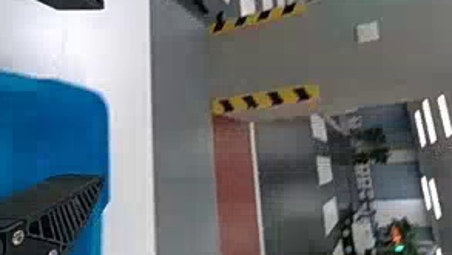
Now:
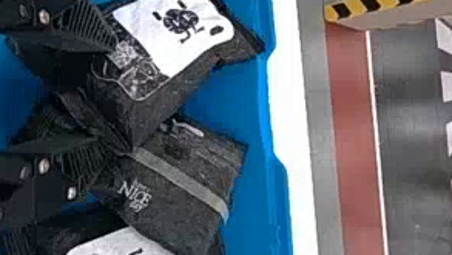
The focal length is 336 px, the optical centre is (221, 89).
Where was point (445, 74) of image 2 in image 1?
[320, 160]
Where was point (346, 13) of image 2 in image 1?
[230, 108]
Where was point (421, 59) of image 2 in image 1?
[299, 147]
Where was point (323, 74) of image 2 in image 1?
[209, 164]
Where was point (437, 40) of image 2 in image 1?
[312, 129]
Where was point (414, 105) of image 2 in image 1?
[294, 189]
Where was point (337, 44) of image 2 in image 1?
[223, 135]
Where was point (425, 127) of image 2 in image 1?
[304, 209]
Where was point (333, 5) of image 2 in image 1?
[220, 100]
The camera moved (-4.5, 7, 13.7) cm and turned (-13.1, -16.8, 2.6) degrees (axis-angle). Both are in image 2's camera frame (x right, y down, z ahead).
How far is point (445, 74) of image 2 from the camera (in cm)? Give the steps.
Match in image 1: (320, 160)
Lens distortion: small
Without the rotation = (320, 160) rotated by (13.1, 16.8, -2.6) degrees = (439, 79)
Parallax in x = 439 - 445 = -6 px, too small to triangulate
Estimated depth: about 605.8 cm
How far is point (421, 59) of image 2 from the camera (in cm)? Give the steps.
Match in image 1: (299, 147)
Lens distortion: small
Without the rotation = (299, 147) rotated by (13.1, 16.8, -2.6) degrees = (414, 65)
Parallax in x = 414 - 421 = -7 px, too small to triangulate
Estimated depth: about 469.0 cm
